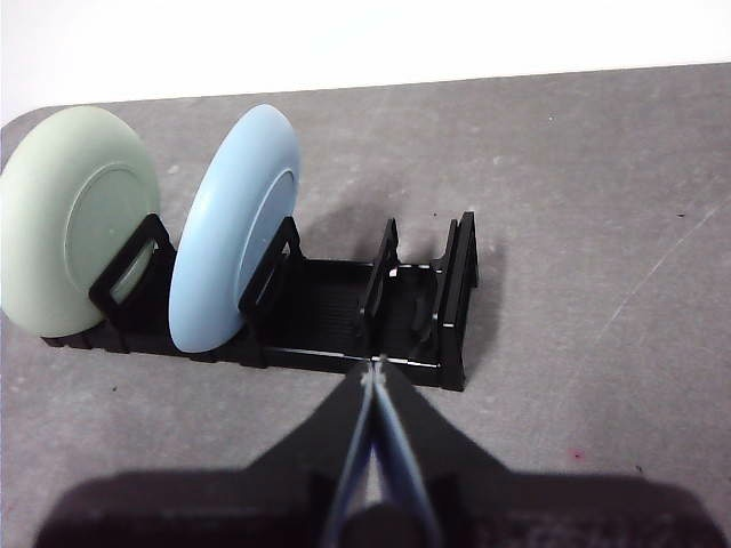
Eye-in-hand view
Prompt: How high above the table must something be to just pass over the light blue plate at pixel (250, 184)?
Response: 19.1 centimetres

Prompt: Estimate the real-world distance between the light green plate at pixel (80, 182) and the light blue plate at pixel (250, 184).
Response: 15.6 centimetres

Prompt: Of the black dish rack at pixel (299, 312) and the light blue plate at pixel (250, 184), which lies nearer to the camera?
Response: The light blue plate

